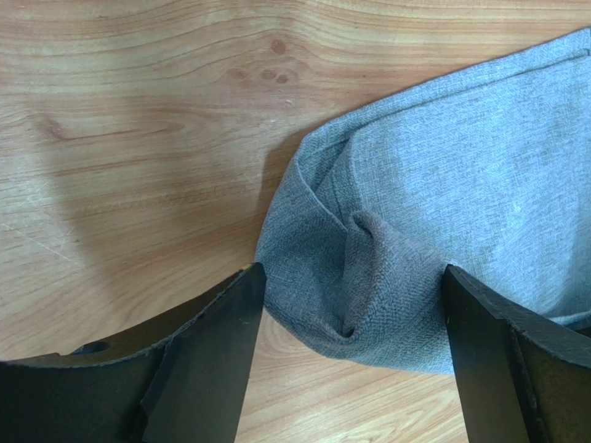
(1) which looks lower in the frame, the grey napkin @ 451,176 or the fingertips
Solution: the fingertips
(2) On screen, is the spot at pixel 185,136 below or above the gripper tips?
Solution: above
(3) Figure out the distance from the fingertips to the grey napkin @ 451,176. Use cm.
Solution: 8.1
